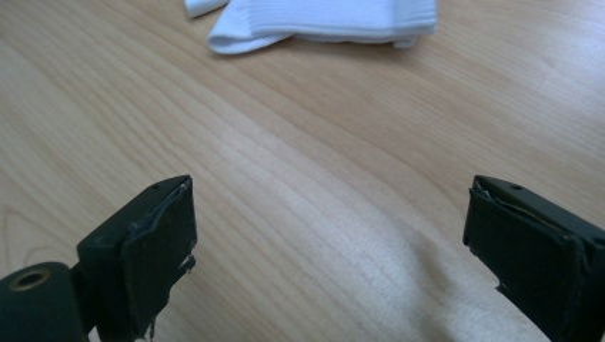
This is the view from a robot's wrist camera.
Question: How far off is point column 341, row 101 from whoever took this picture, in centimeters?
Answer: Close to 16.1 cm.

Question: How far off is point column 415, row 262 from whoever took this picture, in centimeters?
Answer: Close to 12.1 cm.

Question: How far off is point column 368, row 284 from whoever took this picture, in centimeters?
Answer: Close to 11.8 cm.

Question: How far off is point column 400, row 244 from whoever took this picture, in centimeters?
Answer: Close to 12.4 cm.

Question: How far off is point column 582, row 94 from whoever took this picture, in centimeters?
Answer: Close to 15.0 cm.

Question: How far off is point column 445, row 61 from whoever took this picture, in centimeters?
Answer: Close to 16.7 cm.

